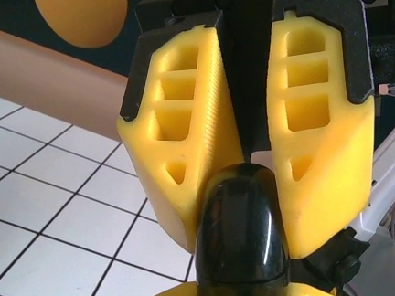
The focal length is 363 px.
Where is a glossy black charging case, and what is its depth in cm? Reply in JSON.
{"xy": [240, 269], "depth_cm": 7.0}
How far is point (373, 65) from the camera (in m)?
0.14
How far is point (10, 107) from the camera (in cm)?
68.5
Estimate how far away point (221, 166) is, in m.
0.10
